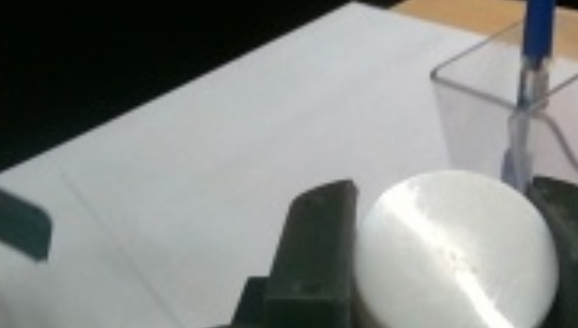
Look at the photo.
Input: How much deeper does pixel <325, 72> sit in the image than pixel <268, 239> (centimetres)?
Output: 15.8 centimetres
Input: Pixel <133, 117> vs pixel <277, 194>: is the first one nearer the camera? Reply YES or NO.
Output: NO
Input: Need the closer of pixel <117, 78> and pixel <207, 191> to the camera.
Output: Pixel <207, 191>
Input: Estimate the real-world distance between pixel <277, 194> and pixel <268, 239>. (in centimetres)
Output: 4.1 centimetres
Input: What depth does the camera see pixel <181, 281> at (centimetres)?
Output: 36.9 centimetres
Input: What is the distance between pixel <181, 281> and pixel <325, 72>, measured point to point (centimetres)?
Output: 22.8 centimetres
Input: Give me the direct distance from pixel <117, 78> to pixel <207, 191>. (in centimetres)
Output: 60.4 centimetres
